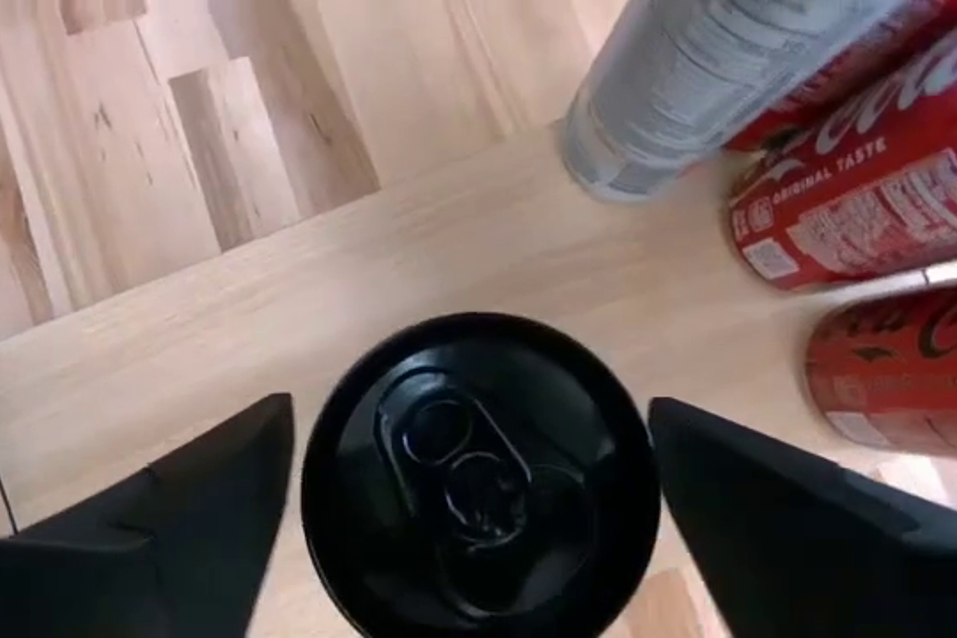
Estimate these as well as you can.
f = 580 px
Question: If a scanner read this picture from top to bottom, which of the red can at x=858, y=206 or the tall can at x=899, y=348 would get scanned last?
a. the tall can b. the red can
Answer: a. the tall can

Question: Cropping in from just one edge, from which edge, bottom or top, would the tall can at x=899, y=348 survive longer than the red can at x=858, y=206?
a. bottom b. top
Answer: b. top

